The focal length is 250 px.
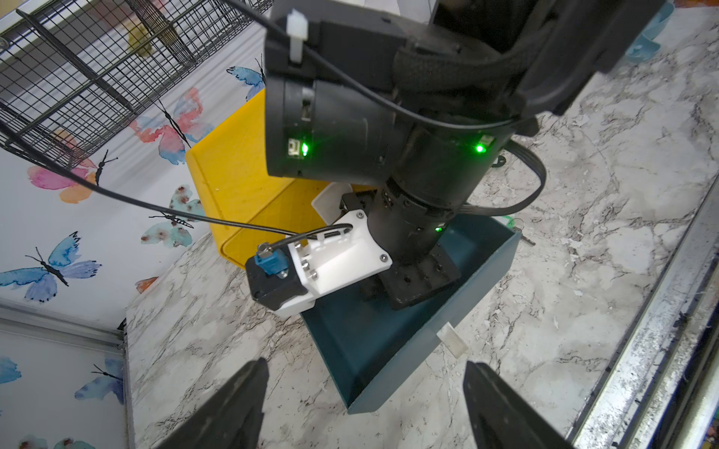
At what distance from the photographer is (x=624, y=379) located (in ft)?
0.76

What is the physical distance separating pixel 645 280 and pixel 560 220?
9.4cm

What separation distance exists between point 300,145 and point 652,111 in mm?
507

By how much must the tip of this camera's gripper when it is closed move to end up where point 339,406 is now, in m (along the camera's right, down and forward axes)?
(-0.029, 0.153, 0.211)

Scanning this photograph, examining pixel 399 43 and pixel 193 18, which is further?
pixel 193 18

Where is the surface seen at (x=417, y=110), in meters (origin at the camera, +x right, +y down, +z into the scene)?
(0.023, -0.047, 0.108)

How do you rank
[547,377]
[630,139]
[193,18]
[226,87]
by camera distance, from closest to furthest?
[547,377], [630,139], [193,18], [226,87]

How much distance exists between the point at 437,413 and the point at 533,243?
221 millimetres

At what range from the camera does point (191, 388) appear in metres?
0.40

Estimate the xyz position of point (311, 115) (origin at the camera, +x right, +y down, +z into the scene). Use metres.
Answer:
(-0.020, -0.041, 0.099)

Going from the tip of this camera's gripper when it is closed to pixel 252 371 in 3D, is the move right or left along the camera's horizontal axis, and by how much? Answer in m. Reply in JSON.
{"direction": "left", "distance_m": 0.039}

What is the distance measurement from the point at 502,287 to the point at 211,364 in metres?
0.45

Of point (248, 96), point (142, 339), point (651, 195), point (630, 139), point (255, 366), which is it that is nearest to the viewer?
point (255, 366)

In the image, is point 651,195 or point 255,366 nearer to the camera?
point 255,366

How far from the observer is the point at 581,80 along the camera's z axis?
80 mm

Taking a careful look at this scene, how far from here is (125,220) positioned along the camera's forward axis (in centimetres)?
52.2

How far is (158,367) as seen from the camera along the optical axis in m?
0.45

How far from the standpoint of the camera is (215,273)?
0.52 metres

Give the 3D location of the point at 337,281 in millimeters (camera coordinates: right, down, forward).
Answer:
(-16, 32, 162)

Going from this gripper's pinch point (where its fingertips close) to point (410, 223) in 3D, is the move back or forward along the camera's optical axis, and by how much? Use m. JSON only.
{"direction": "forward", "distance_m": 0.048}

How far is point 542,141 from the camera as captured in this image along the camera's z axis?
0.39 meters

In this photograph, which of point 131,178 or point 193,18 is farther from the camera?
point 131,178

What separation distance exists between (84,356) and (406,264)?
71.2 centimetres

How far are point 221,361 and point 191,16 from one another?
22.40 inches

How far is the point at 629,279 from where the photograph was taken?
10.43 inches

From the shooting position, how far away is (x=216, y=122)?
56.7 centimetres

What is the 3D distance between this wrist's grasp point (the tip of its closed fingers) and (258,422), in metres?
0.04
